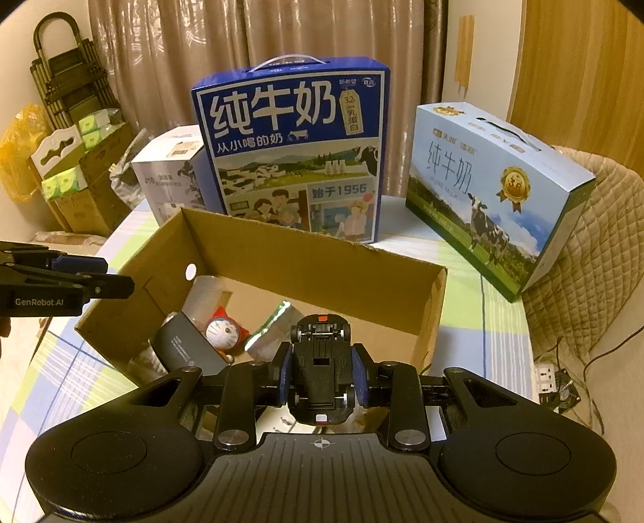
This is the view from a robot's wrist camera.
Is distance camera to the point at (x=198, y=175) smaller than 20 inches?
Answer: yep
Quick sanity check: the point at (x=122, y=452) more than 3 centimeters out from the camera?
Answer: yep
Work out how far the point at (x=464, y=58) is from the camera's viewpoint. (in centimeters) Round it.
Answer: ~58 centimeters
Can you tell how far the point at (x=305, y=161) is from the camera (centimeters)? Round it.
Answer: ~36 centimeters
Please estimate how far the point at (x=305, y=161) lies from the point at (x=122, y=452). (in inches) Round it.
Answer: ~14 inches
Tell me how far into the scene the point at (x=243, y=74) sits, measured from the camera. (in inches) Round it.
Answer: ~11 inches
